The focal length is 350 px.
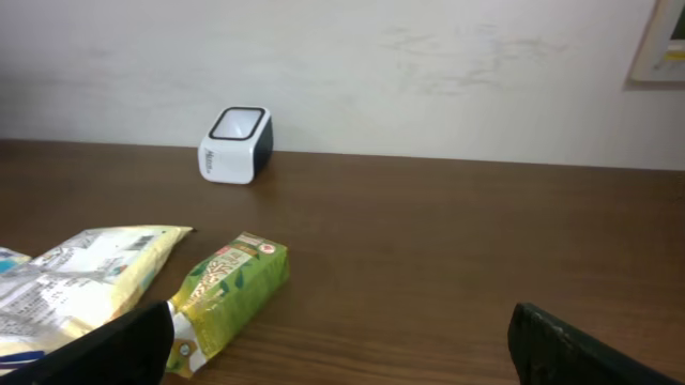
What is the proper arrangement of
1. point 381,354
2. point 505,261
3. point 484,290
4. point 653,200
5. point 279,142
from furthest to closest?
point 279,142 > point 653,200 > point 505,261 > point 484,290 > point 381,354

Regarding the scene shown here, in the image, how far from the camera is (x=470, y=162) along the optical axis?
604 mm

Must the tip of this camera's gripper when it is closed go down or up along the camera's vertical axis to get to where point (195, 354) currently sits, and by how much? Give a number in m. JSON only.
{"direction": "down", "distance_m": 0.088}

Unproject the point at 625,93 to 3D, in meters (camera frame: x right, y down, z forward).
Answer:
(0.435, -0.148, 0.522)

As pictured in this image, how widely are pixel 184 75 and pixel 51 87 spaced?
0.945 ft

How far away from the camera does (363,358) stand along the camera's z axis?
0.275 metres

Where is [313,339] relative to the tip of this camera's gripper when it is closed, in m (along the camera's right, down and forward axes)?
(-0.022, 0.090, 0.197)

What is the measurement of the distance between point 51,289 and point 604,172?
74.1 centimetres

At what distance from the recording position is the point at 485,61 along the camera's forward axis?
0.530m

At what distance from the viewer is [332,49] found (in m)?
0.557

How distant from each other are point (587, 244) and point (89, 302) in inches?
20.01

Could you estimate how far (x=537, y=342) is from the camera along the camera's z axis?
3.20 inches

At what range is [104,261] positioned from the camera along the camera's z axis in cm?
33.0

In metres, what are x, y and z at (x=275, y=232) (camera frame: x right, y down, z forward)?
(-0.078, 0.051, 0.427)

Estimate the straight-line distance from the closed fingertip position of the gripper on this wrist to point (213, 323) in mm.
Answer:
209

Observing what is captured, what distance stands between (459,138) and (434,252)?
27.8 centimetres

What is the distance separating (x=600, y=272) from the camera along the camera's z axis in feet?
1.180

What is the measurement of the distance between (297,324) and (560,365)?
25.9 centimetres

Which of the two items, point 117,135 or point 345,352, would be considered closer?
point 345,352

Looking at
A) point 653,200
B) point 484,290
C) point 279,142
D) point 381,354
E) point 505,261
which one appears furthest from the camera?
point 279,142

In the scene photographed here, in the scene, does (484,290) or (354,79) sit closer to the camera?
(484,290)

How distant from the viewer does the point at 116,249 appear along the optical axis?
0.347 meters

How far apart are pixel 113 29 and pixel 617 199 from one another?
2.778ft

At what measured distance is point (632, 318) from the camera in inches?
12.08

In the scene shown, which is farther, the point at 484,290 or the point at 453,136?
the point at 453,136

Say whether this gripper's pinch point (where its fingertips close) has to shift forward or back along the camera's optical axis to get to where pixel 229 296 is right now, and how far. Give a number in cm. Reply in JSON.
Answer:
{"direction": "forward", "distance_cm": 18.3}

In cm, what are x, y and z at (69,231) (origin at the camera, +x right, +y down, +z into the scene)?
(-34.2, 5.1, 43.5)
